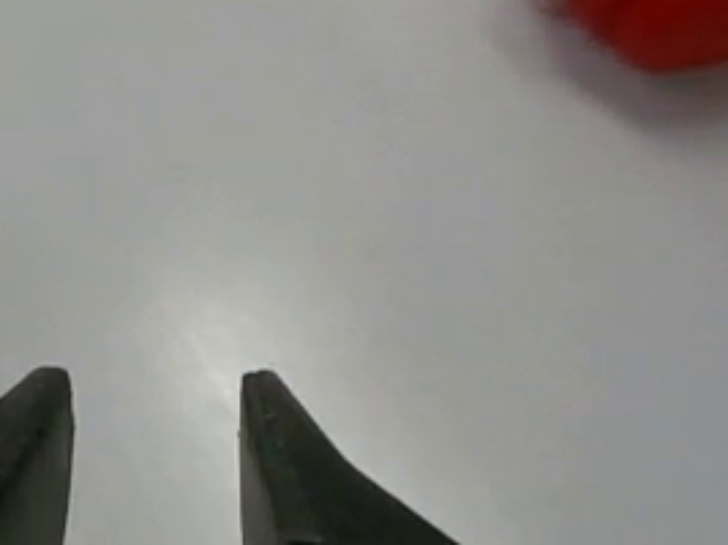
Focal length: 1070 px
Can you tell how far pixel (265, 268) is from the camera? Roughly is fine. 32 centimeters.
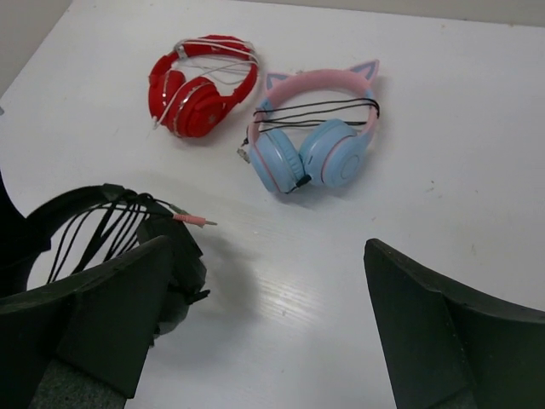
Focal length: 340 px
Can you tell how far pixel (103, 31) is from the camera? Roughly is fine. 67 centimeters.
